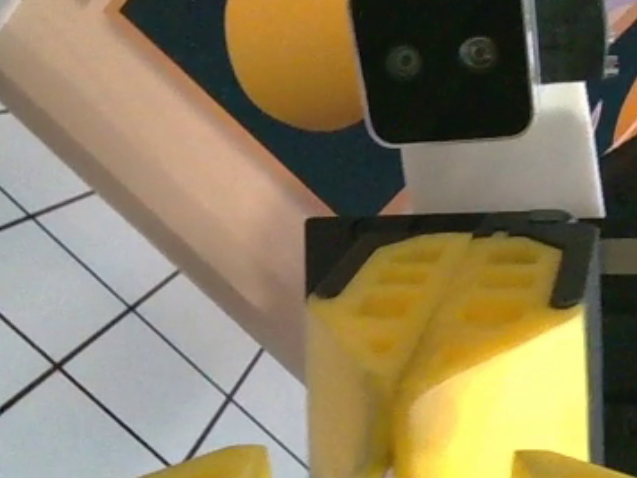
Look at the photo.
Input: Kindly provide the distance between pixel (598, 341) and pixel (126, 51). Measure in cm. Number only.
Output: 63.2
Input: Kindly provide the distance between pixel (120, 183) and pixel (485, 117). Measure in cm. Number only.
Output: 60.0
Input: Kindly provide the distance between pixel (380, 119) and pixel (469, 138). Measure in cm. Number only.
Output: 2.3
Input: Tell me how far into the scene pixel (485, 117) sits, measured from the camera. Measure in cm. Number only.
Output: 16.8
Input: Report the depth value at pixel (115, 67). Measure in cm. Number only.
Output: 68.9
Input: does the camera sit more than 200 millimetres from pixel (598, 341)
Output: No
